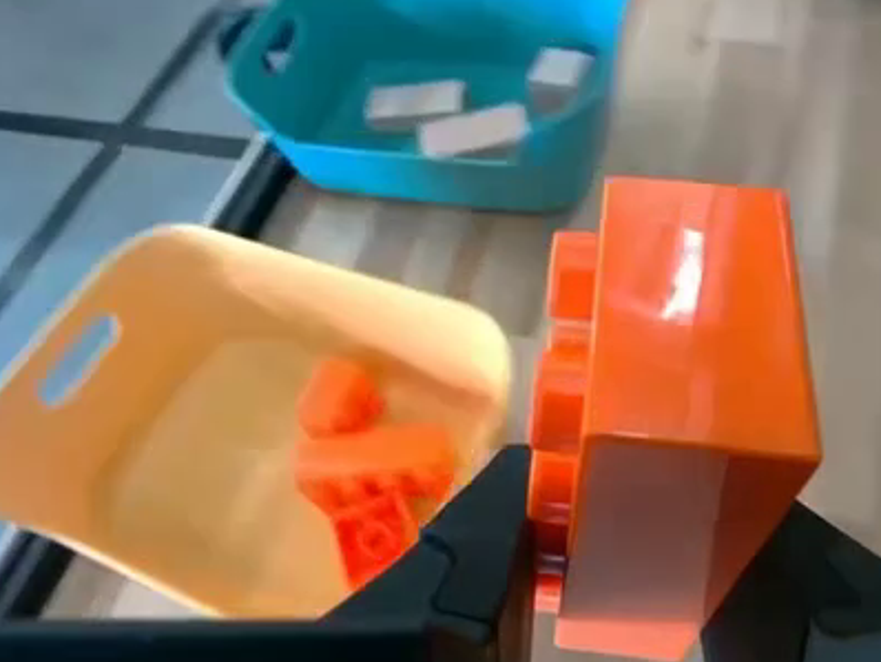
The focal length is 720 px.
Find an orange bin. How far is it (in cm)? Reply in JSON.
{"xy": [102, 432], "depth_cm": 33.5}
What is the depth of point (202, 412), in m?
0.363
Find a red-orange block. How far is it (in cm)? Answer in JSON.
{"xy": [685, 406], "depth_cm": 6.4}
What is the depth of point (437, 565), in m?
0.068
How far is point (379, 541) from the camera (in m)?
0.300
